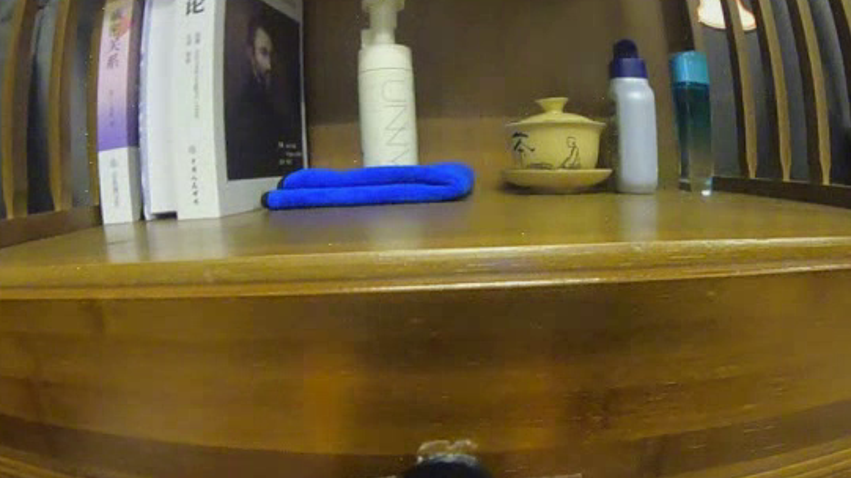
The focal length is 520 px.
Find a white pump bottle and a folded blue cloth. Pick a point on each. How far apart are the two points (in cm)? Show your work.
White pump bottle: pixel (386, 84), depth ~ 35.9 cm
Folded blue cloth: pixel (370, 186), depth ~ 33.2 cm
Gap across the image ~ 9.9 cm
Depth gap = 35.9 - 33.2 = 2.7 cm
Straight-line distance = sqrt(gap across the image**2 + depth gap**2) = sqrt(9.9**2 + 2.7**2) = 10.3 cm
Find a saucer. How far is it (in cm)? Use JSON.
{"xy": [559, 181], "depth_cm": 35.7}
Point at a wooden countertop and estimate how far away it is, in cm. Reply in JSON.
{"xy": [656, 244], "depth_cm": 13.6}
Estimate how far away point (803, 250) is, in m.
0.131
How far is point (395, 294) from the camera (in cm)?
13.7
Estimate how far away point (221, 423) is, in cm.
14.4
